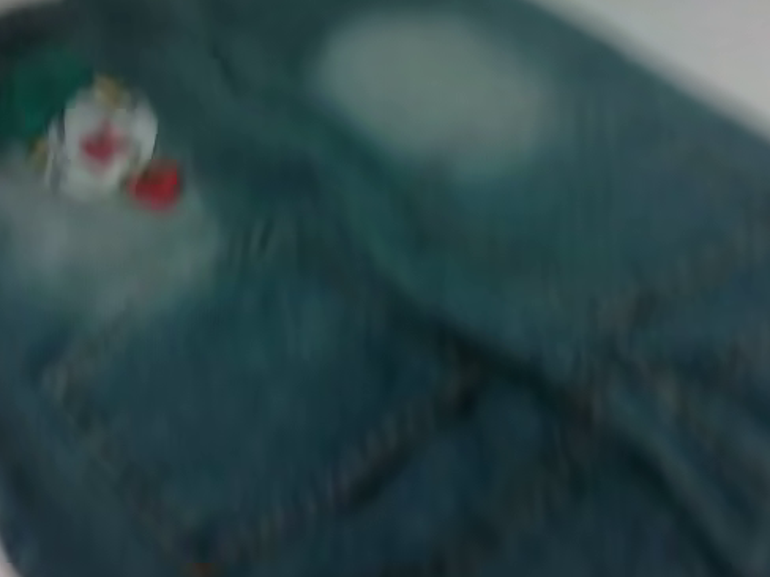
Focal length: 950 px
| the pocket measured width | 5 inches |
